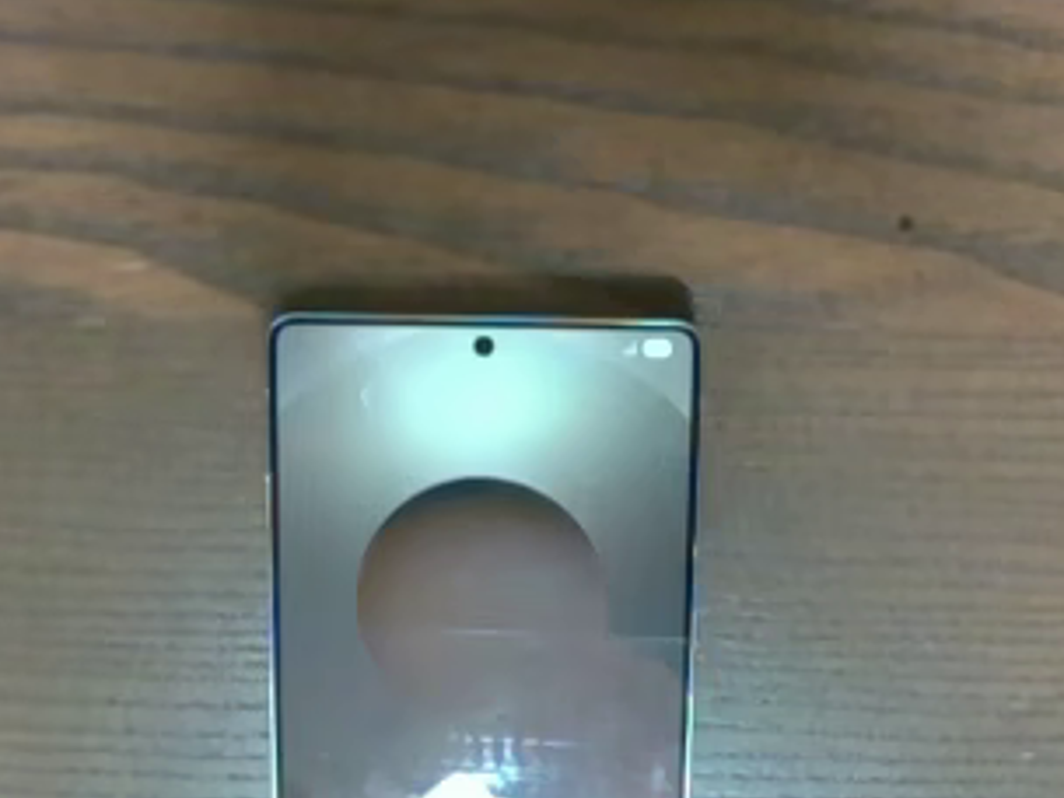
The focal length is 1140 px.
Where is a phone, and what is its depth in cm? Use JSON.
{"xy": [488, 439], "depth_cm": 20.2}
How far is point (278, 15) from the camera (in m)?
0.202
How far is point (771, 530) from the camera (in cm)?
21.7
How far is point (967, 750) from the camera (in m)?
0.223
